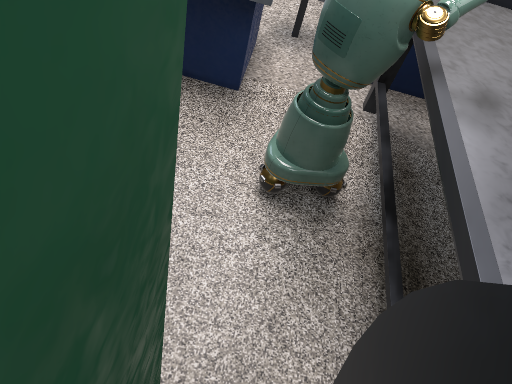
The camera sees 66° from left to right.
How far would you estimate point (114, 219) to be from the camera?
0.557 ft

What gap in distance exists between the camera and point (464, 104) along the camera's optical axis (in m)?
1.57

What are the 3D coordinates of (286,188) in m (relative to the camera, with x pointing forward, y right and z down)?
(2.299, 0.177, -0.020)

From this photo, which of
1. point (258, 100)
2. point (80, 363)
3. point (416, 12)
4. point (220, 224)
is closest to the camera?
point (80, 363)

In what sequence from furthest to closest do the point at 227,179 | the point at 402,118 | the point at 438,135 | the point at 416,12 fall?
1. the point at 402,118
2. the point at 227,179
3. the point at 416,12
4. the point at 438,135

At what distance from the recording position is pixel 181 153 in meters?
2.31

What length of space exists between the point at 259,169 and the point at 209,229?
1.471 feet

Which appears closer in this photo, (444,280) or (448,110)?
(448,110)

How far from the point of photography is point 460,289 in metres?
0.32

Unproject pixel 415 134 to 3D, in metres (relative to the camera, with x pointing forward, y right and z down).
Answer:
(2.917, 1.176, -0.424)

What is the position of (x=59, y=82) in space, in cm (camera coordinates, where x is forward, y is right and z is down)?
(9.6, -4.8, -2.7)

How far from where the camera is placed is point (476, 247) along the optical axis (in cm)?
99.2

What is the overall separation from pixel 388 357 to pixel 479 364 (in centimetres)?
14.5

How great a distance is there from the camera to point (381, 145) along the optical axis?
2316 millimetres

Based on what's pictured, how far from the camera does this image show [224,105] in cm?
268.5

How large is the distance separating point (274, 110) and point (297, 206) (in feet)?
2.79

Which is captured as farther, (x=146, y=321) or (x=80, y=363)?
(x=146, y=321)

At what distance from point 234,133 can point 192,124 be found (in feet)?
0.89

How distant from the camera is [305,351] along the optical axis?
1698 millimetres

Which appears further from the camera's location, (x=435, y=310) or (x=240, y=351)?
(x=240, y=351)

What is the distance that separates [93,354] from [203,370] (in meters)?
1.51

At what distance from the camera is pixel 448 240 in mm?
2290

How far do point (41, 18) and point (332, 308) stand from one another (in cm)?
191.0
